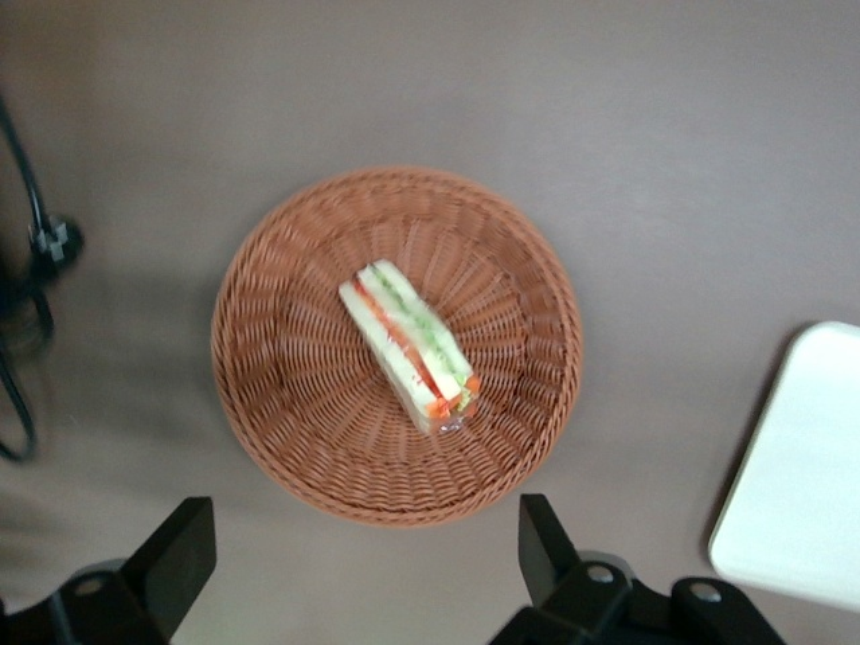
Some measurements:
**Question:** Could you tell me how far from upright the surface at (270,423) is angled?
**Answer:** 31°

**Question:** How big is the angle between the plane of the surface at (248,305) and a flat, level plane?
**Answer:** 61°

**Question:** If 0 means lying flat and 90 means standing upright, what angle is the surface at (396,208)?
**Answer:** 53°

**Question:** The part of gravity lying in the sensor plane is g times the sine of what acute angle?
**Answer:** 11°

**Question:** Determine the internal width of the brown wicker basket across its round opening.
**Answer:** 10.8 inches

